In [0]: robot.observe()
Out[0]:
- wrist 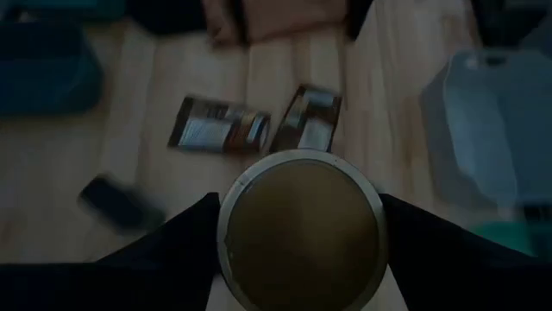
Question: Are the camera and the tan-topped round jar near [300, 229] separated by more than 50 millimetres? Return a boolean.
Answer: True

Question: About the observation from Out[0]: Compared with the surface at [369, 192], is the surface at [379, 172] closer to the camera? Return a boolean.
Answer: False

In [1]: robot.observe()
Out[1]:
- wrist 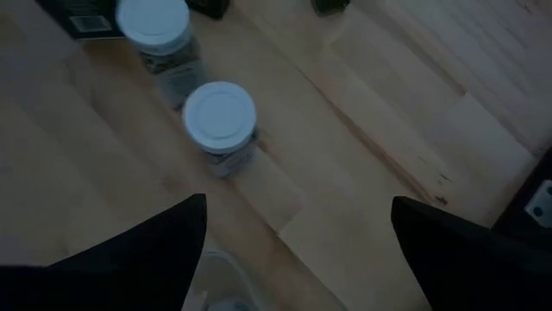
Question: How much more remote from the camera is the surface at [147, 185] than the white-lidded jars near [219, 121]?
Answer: ~87 millimetres

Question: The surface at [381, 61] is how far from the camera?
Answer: ~324 millimetres

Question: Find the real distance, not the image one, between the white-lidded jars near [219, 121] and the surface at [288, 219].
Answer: ~138 millimetres

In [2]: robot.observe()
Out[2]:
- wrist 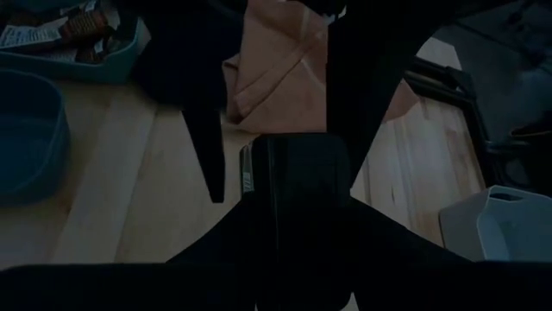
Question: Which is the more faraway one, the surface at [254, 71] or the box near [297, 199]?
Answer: The surface at [254, 71]

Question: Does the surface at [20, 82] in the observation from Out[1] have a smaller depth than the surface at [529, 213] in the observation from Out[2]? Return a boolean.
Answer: True

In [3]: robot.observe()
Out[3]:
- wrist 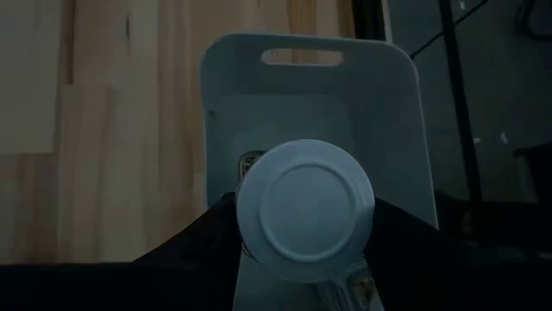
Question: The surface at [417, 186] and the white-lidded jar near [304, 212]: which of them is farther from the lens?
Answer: The surface at [417, 186]

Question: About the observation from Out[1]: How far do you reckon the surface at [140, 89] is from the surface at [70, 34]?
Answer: ~84 millimetres

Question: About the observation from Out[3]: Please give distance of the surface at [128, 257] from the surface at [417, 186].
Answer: ~213 millimetres

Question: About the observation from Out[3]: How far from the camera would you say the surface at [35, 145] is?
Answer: ~199 millimetres

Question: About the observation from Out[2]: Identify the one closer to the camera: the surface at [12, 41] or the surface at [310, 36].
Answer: The surface at [12, 41]

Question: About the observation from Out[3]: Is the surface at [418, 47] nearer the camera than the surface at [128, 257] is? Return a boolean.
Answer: False

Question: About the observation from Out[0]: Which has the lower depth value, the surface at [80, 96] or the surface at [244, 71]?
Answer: The surface at [80, 96]

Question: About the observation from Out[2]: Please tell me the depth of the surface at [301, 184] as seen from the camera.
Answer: ~86 millimetres

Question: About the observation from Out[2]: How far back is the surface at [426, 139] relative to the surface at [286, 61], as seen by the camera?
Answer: ~118 millimetres

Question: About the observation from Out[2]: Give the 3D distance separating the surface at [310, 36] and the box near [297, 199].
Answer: ~323 millimetres

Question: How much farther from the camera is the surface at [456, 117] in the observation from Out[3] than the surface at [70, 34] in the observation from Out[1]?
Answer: 1083 millimetres

